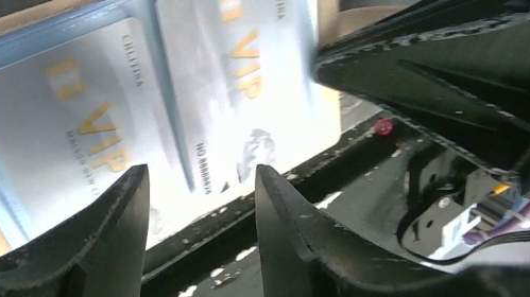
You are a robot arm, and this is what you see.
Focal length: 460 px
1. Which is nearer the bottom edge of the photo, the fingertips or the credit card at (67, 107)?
The fingertips are nearer the bottom of the photo than the credit card at (67, 107).
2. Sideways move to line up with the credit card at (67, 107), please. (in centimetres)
About 4.3 cm to the left, I think.
